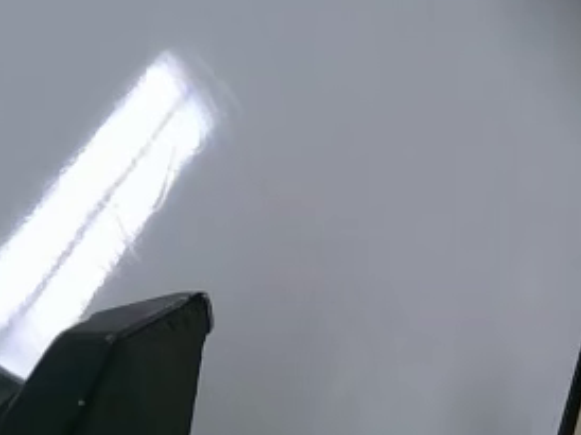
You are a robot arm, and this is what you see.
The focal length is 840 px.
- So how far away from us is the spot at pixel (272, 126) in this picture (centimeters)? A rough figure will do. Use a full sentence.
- Along the camera's viewing axis, the spot at pixel (272, 126) is 21 centimeters out.
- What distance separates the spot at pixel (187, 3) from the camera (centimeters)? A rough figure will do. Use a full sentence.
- From the lens, the spot at pixel (187, 3) is about 21 centimeters away.
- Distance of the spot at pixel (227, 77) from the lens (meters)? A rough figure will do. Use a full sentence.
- In this image, the depth of the spot at pixel (227, 77) is roughly 0.21 meters.
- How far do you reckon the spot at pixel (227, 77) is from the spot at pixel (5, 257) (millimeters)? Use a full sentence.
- The estimated distance from the spot at pixel (5, 257) to the spot at pixel (227, 77) is 70 millimeters.
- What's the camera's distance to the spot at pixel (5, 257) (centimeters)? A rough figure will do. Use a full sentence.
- The distance from the camera to the spot at pixel (5, 257) is 17 centimeters.
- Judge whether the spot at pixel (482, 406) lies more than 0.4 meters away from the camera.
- No.
